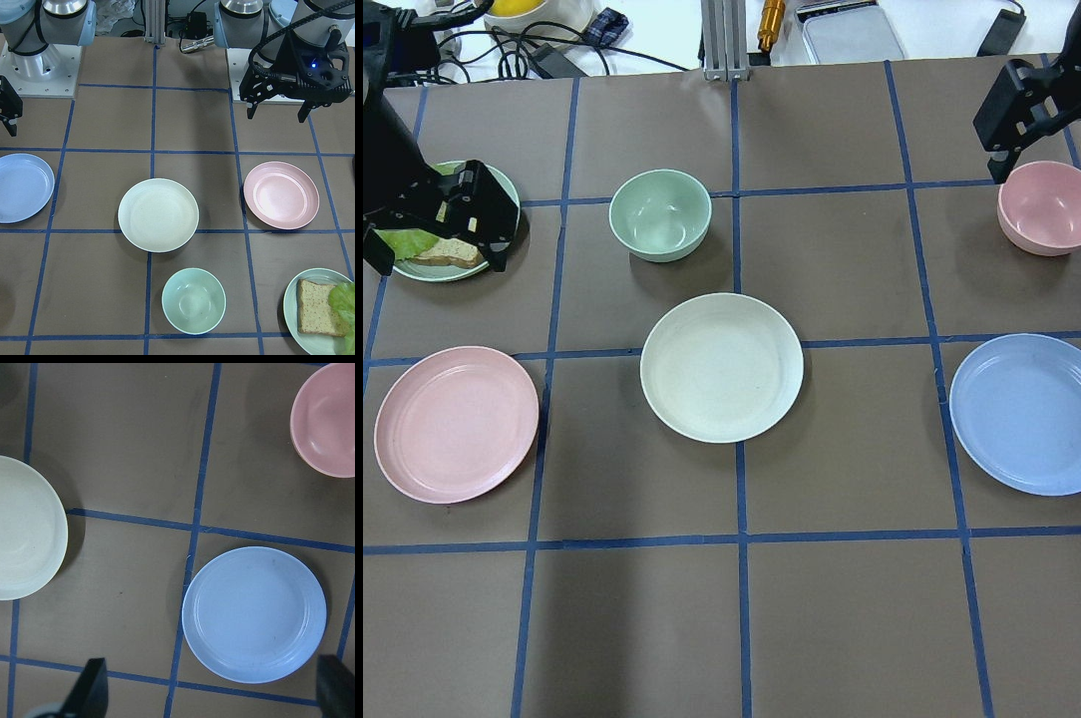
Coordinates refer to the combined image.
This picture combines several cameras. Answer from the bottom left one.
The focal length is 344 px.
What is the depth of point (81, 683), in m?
0.12
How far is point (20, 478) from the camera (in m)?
0.47
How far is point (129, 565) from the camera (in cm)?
50.0
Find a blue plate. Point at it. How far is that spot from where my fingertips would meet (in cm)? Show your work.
Where the fingertips would meet: pixel (209, 664), depth ≈ 16.0 cm
Blue plate: pixel (255, 615), depth ≈ 50.3 cm
Ahead = object depth - fingertip depth = 50.3 - 16.0 = 34.3 cm
Right of the fingertips ≈ 9.1 cm
Down from the fingertips ≈ 5.2 cm
Straight-line distance = √(ahead² + right² + down²) = √(34.3² + 9.1² + 5.2²) = 35.9 cm
